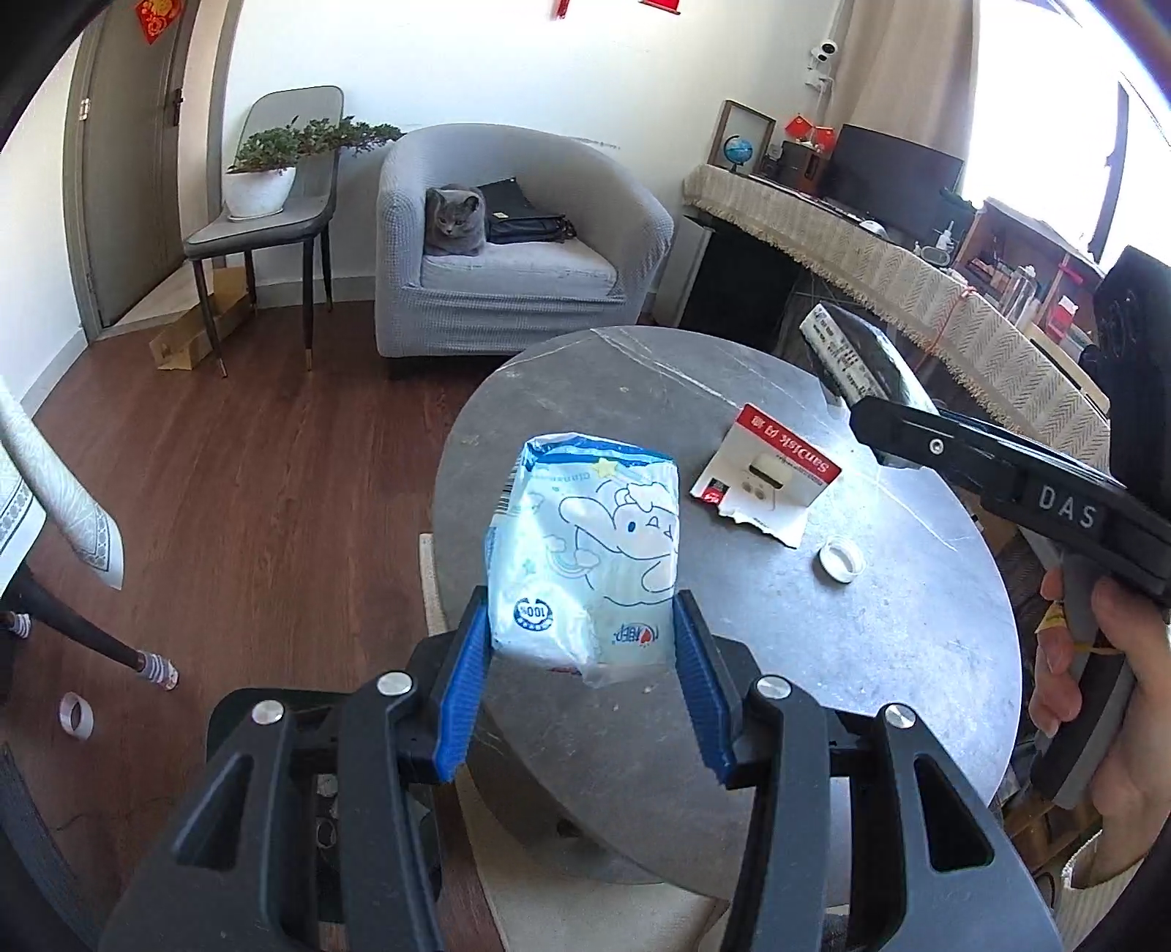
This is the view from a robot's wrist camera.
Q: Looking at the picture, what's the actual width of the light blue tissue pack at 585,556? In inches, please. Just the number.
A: 2.1
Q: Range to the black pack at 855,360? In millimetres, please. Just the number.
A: 149
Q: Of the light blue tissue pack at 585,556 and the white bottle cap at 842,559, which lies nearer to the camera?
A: light blue tissue pack
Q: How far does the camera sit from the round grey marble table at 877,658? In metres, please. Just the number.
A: 0.199
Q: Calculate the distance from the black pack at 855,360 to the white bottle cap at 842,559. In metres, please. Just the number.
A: 0.147
